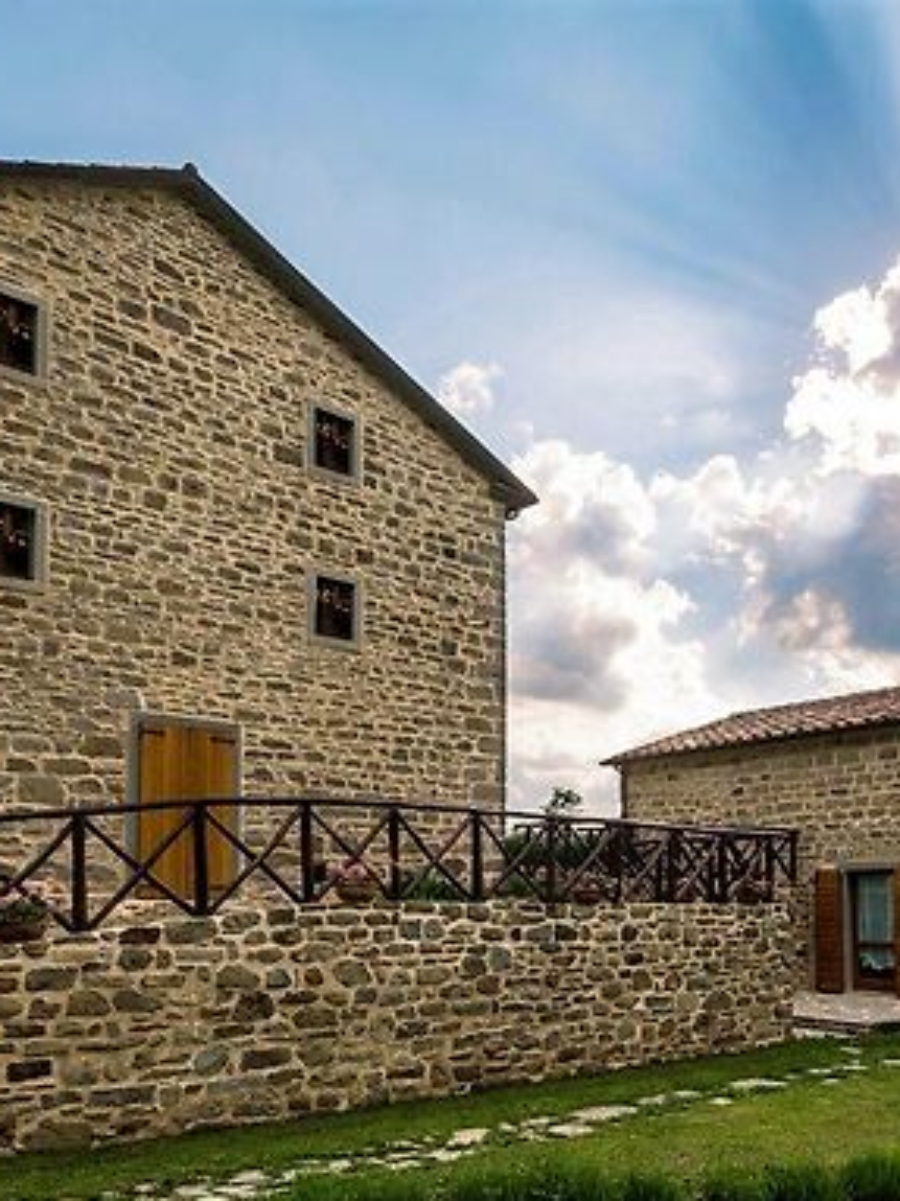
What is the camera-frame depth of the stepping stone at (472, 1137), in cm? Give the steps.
Edge pixels: (449, 1139), (489, 1136)
Real span parallel to the image plane ≈ 28.5 cm
Apparent span = sqrt((489 - 449)^2 + (1139 - 1136)^2) = 40 px
Focal length ≈ 1240 px
Depth = focal length * real span / apparent span = 1240 * 28.5 / 40 = 883.5 cm
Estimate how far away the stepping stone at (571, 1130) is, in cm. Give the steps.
Edge pixels: (549, 1131), (592, 1131)
Real span parallel to the image plane ≈ 31.1 cm
Apparent span = 592 - 549 = 43 px
Depth = focal length * real span / apparent span = 1240 * 31.1 / 43 = 896.8 cm
